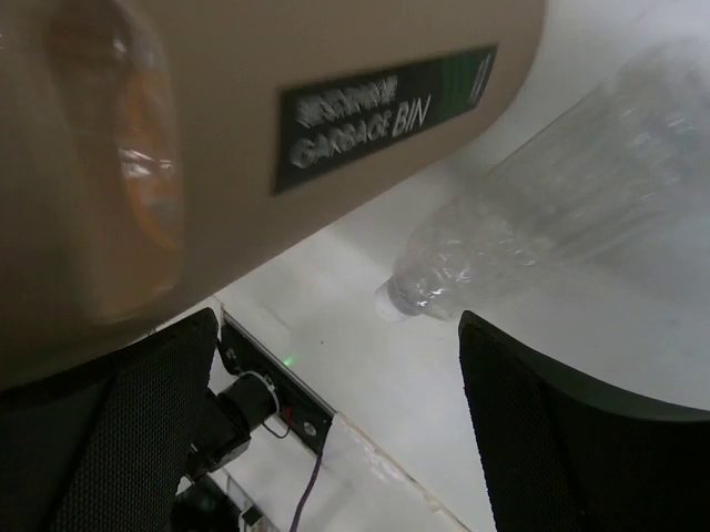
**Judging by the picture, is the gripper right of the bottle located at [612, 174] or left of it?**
Left

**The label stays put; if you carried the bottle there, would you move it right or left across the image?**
Left

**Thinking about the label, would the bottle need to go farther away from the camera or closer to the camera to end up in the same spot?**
Closer

